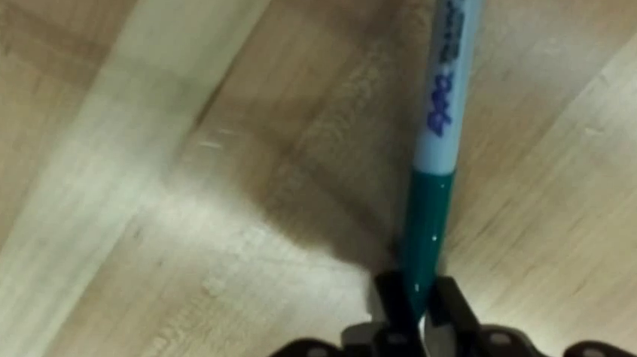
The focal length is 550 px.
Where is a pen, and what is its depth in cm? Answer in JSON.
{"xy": [440, 170], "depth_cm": 14.1}
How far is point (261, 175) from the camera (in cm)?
15.4
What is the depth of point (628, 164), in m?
0.154
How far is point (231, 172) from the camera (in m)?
0.154
